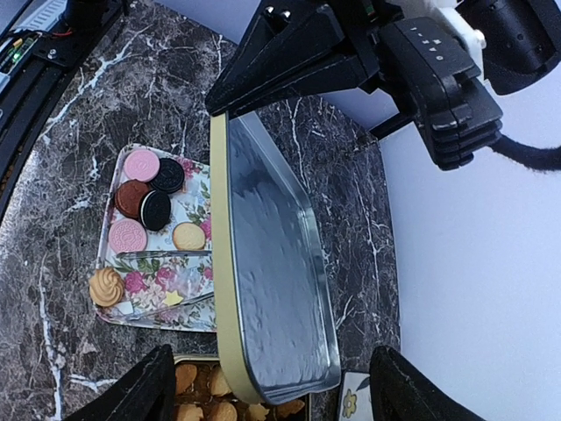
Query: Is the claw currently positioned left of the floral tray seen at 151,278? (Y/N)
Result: N
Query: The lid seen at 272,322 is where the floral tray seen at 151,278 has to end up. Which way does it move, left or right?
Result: right
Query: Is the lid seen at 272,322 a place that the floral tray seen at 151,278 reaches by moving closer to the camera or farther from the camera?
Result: closer
